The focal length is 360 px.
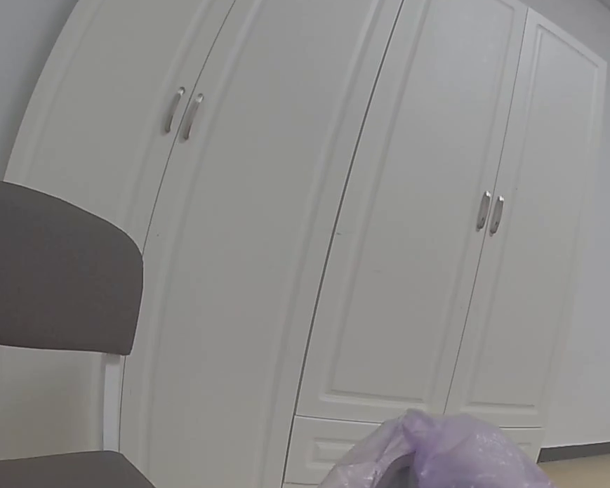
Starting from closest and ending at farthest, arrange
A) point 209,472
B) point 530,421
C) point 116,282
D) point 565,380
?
point 116,282
point 209,472
point 530,421
point 565,380

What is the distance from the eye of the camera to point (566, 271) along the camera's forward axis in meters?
0.91

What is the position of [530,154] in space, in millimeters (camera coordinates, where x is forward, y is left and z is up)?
(909, -638, 280)

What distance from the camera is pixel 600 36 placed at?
1597mm

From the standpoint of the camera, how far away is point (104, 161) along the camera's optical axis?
0.80 meters

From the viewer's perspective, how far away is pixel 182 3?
82.4 cm

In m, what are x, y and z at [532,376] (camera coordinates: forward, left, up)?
(0.892, -0.660, -0.400)

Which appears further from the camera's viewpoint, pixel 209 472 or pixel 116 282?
pixel 209 472

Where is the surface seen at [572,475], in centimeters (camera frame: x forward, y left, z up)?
(128.0, -128.3, -120.7)

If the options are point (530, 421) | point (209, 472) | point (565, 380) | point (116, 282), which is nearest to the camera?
point (116, 282)

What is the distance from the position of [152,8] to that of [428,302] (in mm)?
997

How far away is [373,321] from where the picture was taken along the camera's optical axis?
0.85 meters

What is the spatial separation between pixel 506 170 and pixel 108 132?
100.2 centimetres

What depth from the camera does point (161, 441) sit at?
795 mm

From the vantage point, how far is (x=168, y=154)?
815 mm

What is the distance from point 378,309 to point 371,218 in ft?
0.72

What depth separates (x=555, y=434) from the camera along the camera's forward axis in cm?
146.8

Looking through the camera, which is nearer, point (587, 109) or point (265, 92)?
point (265, 92)

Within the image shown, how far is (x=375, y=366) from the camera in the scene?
849mm

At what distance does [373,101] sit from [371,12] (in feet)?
0.85

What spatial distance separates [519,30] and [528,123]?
0.32 meters

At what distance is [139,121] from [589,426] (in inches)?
97.96

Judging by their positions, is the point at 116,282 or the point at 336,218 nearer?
the point at 116,282
